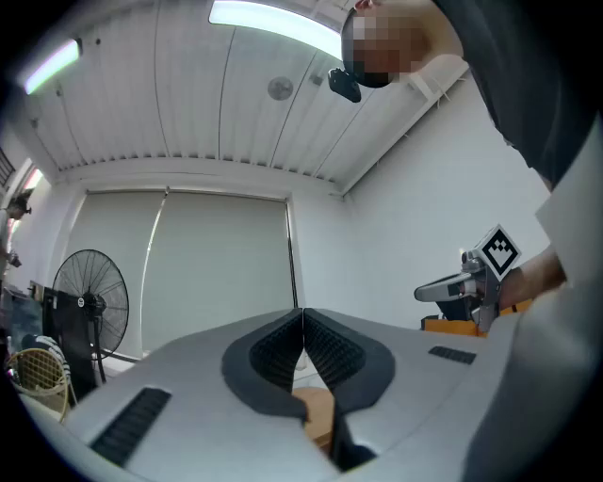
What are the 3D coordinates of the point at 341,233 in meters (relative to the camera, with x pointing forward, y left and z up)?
(2.072, -0.613, 0.096)

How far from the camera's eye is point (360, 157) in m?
1.89

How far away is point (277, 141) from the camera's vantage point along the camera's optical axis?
1.56 metres

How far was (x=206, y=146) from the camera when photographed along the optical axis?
140.4 centimetres

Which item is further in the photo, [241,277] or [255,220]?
[255,220]

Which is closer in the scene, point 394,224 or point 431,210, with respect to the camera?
point 431,210

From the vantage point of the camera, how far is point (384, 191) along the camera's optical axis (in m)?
1.76

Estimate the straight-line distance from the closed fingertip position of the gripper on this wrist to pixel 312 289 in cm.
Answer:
152.8

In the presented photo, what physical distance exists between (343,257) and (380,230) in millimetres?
642

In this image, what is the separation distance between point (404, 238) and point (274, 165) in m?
1.99

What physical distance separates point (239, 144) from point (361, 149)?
165.5 centimetres

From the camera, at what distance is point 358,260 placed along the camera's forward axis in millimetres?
2009

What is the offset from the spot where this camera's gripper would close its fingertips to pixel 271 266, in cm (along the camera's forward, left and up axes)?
(160.3, 36.0, -27.4)

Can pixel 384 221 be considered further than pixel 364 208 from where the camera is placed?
No

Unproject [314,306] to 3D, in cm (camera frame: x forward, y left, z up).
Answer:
(147.4, -15.1, -72.8)

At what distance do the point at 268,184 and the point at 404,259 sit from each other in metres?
2.00

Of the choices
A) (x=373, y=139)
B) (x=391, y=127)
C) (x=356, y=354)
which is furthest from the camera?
(x=373, y=139)

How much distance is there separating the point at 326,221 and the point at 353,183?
2.703ft

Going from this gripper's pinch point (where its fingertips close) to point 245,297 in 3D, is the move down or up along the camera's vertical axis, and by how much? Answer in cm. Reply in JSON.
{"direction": "down", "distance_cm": 58.6}

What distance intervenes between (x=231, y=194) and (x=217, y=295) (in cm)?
132.6

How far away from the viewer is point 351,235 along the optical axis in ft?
7.05

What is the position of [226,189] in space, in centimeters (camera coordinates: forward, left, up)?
(176.4, 101.1, 69.6)

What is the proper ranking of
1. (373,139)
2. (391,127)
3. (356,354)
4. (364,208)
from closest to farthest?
(356,354)
(391,127)
(373,139)
(364,208)

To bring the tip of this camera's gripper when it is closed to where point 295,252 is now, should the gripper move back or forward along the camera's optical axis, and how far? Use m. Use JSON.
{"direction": "forward", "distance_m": 1.654}

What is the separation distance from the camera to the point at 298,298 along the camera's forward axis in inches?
62.42

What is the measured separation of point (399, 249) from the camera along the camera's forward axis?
60.95 inches

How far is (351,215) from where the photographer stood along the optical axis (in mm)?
2305
